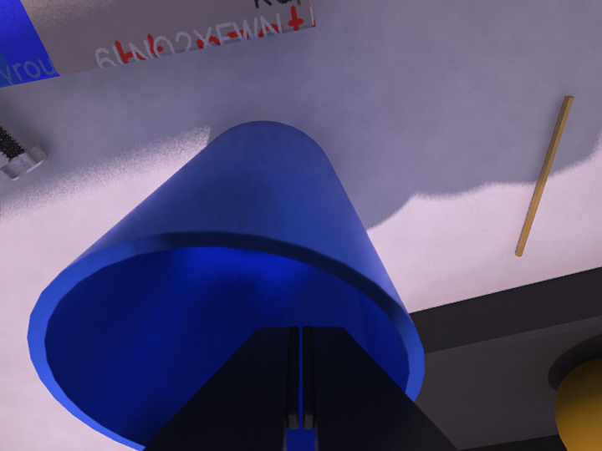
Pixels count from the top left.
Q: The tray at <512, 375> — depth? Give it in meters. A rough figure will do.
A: 0.21 meters
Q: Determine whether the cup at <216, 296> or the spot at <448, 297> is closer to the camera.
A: the cup at <216, 296>
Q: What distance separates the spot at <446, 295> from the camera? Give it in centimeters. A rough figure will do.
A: 18 centimeters
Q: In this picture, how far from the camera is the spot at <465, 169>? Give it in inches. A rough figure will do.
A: 6 inches
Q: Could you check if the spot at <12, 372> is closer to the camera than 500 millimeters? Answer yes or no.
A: yes
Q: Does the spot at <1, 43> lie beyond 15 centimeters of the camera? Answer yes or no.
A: no
